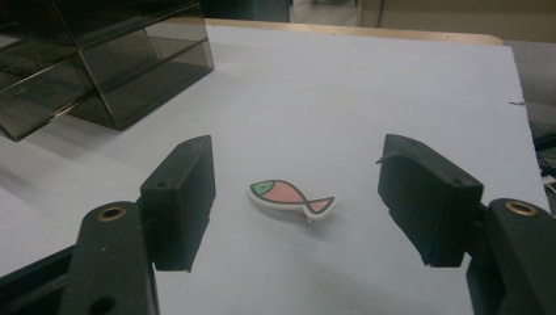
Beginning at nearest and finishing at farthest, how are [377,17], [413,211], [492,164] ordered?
1. [413,211]
2. [492,164]
3. [377,17]

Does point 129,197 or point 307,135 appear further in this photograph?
point 307,135

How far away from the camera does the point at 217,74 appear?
0.32 m

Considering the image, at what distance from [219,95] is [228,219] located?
155mm

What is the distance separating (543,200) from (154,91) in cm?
29.4

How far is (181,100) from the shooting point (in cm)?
27.8

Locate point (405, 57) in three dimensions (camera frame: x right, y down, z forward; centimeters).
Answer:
(14.1, -11.0, 31.1)

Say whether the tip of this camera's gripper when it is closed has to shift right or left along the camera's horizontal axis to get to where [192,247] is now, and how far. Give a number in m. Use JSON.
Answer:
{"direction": "left", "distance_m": 0.033}

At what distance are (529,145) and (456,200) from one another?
0.18 meters

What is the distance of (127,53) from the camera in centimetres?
23.1

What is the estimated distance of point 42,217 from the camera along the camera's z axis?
0.18 metres

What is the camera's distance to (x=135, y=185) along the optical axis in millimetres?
192

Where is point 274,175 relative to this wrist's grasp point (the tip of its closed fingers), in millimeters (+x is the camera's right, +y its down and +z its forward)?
(-11, 5, 76)

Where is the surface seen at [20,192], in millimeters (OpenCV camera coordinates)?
(-178, 24, 196)

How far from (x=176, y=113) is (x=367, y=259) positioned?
20.3 cm

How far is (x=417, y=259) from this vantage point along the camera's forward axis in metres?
0.14

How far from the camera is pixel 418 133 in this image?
21.1 centimetres

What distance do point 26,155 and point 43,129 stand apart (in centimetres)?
4.0

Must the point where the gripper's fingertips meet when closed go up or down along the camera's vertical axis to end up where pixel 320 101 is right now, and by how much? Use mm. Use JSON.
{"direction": "up", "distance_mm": 56}

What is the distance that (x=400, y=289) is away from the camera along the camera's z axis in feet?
0.42

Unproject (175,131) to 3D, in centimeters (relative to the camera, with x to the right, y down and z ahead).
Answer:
(-8.5, -2.1, 23.8)

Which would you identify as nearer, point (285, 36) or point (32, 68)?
point (32, 68)

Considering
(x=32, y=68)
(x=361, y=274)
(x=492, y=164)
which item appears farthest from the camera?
(x=32, y=68)

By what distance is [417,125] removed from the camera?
0.714 feet

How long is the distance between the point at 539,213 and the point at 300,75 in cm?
25.7

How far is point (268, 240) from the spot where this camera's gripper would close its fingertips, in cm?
5.6
